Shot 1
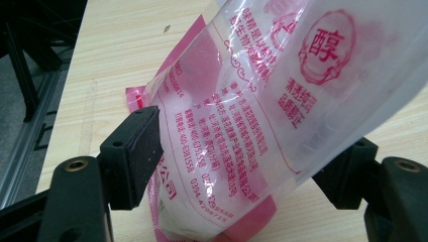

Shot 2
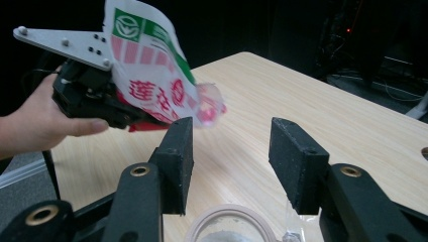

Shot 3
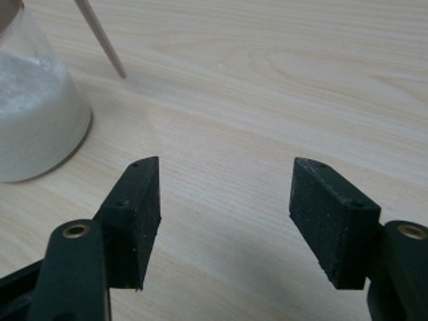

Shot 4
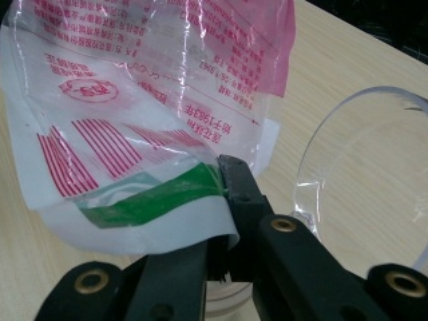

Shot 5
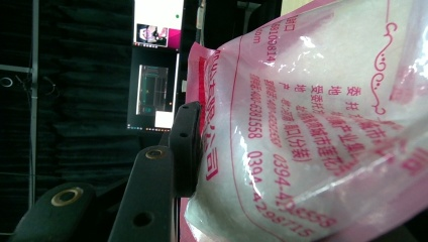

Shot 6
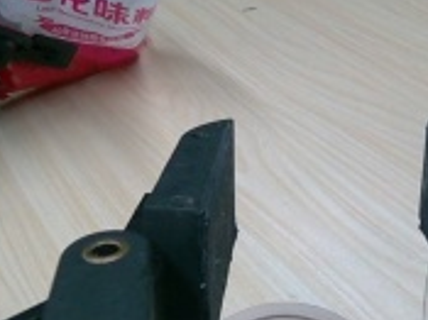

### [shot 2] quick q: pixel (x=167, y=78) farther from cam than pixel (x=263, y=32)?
no

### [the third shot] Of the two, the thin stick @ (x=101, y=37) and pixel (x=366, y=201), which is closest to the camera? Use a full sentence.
The nearer to the camera, of the thin stick @ (x=101, y=37) and pixel (x=366, y=201), is pixel (x=366, y=201).

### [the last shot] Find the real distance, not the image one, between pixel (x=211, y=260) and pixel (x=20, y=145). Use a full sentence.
In the real scene, pixel (x=211, y=260) and pixel (x=20, y=145) are separated by 38.4 centimetres, point to point.

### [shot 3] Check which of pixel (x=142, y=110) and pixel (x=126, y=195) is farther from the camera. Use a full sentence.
Out of pixel (x=142, y=110) and pixel (x=126, y=195), the one further from the camera is pixel (x=142, y=110).

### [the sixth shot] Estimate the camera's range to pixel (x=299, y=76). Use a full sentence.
The z-distance from the camera to pixel (x=299, y=76) is 45.0 centimetres.

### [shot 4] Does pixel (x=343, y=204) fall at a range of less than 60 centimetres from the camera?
yes

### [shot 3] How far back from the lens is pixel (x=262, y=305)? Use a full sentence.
The image puts pixel (x=262, y=305) at a depth of 12.1 centimetres.

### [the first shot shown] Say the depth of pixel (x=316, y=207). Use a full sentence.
The estimated depth of pixel (x=316, y=207) from the camera is 13.5 centimetres.

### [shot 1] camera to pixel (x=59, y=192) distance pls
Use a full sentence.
The z-distance from the camera to pixel (x=59, y=192) is 5.9 centimetres.

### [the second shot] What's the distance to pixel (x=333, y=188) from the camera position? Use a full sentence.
Looking through the camera, pixel (x=333, y=188) is about 6.6 centimetres away.

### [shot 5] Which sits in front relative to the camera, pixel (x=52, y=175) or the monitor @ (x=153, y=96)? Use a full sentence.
Of pixel (x=52, y=175) and the monitor @ (x=153, y=96), the one in front from the camera's view is the monitor @ (x=153, y=96).

